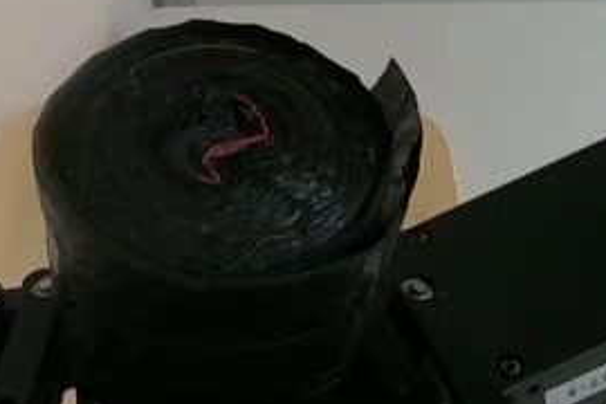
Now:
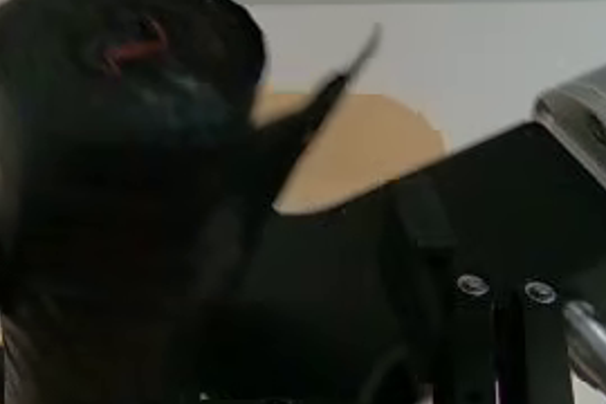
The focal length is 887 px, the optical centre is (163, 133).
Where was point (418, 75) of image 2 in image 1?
[421, 75]
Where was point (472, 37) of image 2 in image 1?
[475, 37]
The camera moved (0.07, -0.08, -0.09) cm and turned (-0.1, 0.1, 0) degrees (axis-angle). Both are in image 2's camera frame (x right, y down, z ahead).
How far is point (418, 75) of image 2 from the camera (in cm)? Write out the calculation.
Match in image 1: (421, 75)
Lens distortion: small
Corrected for the turn = (421, 75) rotated by (0.1, -0.1, 0) degrees = (419, 73)
Disparity in y = 73 - 75 = -2 px, too small to triangulate
Depth by eye ~ 60.5 cm
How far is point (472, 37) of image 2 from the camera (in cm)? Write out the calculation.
Match in image 1: (475, 37)
Lens distortion: small
Corrected for the turn = (475, 37) rotated by (0.1, -0.1, 0) degrees = (473, 35)
Disparity in y = 35 - 37 = -2 px, too small to triangulate
Depth by eye ~ 64.1 cm
